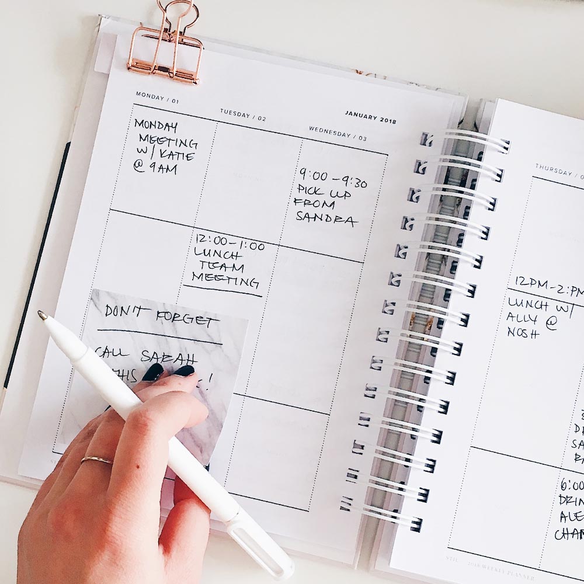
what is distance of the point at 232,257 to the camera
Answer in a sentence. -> In this image, the depth of the point at 232,257 is roughly 40.1 cm.
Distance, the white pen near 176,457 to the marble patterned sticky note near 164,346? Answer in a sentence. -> The straight-line distance between the white pen near 176,457 and the marble patterned sticky note near 164,346 is 5.7 cm.
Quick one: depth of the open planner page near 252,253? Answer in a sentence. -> The open planner page near 252,253 lies at roughly 40.1 cm from the camera.
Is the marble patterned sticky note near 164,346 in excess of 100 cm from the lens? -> No
